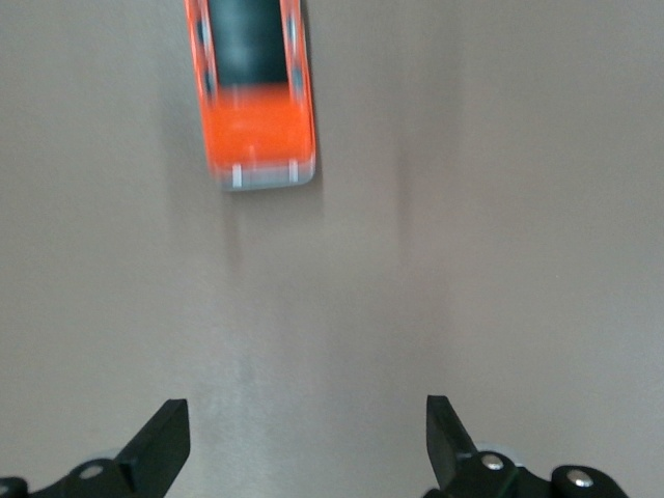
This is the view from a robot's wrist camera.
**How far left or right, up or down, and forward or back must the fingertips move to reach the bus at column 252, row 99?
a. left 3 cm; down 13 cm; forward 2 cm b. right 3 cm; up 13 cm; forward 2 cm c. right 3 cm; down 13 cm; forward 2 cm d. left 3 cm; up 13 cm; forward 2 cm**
d

